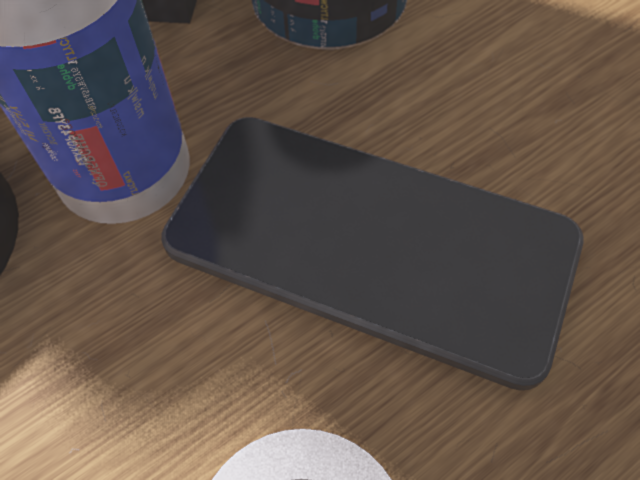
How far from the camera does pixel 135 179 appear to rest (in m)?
0.239

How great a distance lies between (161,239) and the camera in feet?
0.803

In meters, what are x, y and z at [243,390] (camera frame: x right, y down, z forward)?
(-0.026, 0.050, 0.222)

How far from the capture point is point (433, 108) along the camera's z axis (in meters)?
0.282

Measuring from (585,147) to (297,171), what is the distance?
0.388 ft

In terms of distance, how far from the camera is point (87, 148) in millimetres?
217

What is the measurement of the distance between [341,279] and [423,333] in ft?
0.112

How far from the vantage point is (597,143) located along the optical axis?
27.0 centimetres

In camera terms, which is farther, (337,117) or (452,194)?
(337,117)

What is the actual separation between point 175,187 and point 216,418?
0.093 metres

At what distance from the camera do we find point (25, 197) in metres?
0.264

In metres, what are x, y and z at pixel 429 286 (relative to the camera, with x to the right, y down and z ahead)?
(0.038, 0.016, 0.230)

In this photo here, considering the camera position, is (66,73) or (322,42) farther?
(322,42)

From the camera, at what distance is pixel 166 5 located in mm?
303

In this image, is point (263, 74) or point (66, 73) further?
point (263, 74)

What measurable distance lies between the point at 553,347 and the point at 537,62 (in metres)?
0.139

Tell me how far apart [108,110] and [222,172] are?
0.059 meters

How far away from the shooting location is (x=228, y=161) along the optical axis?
26.0cm

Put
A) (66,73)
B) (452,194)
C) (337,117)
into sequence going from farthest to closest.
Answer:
1. (337,117)
2. (452,194)
3. (66,73)

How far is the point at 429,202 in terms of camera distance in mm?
248

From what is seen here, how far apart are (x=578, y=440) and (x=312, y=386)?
0.087 metres

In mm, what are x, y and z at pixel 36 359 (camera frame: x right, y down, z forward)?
(-98, 41, 229)

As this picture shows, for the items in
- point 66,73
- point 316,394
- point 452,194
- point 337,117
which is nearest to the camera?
point 66,73
